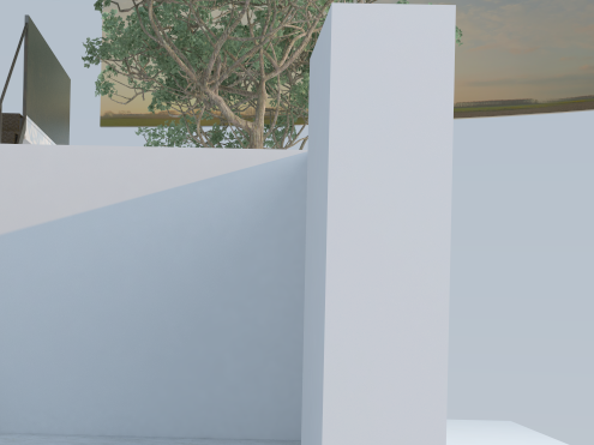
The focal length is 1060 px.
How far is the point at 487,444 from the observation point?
1414 centimetres

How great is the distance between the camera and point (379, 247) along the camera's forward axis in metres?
4.21

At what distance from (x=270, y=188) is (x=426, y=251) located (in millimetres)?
4105

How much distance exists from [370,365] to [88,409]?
4368 mm

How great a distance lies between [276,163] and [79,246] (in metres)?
1.65

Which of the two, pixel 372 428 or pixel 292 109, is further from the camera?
pixel 292 109

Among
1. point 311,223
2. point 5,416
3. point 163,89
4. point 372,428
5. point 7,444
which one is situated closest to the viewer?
point 372,428

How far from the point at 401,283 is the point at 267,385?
411 cm

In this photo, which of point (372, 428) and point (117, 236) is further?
point (117, 236)

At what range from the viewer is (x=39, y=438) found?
7.70 metres

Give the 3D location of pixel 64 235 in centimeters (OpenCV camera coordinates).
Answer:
(-180, 10, 810)

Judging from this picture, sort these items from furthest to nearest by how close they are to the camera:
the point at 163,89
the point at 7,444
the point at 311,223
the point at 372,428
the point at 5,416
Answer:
the point at 163,89, the point at 5,416, the point at 7,444, the point at 311,223, the point at 372,428

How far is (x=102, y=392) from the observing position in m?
8.03

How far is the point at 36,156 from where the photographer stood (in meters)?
8.13

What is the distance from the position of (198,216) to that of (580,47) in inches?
554

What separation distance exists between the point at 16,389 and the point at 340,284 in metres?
4.57

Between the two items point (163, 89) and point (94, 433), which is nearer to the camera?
point (94, 433)

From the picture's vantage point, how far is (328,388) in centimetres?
416

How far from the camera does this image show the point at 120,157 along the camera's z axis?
8176 mm

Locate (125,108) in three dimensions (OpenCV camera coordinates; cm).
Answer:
(-367, -244, 2264)

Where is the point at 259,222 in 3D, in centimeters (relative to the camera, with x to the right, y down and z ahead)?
(-29, 0, 822)

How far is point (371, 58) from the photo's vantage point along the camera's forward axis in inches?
168

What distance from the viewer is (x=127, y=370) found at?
806 centimetres
